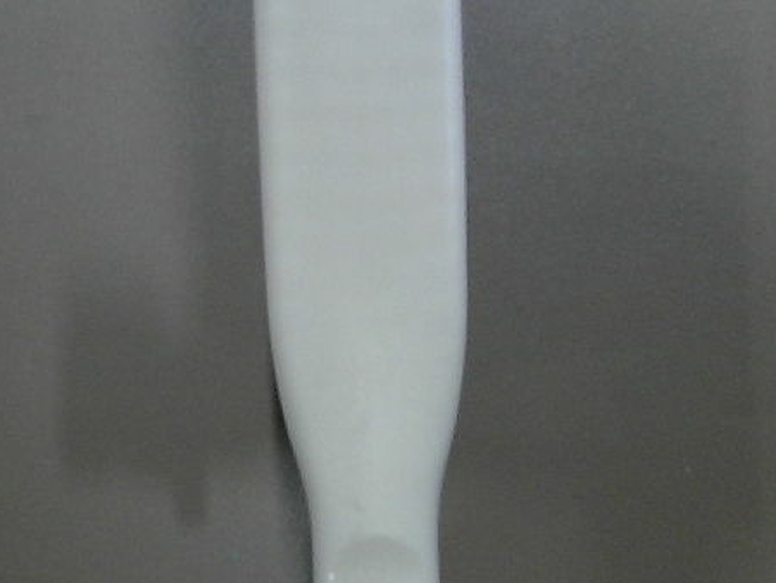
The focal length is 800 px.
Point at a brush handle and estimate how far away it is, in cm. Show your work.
Pixel: (361, 97)
Edge pixels: (265, 264), (464, 258)
Apparent span = sqrt((464 - 265)^2 + (264 - 258)^2) = 199 px
Actual span: about 4.6 cm
Distance from the camera = focal length * actual span / apparent span = 800 * 4.6 / 199 = 18.5 cm
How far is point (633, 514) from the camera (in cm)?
20.2
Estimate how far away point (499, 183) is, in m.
0.203
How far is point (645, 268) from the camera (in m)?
0.201
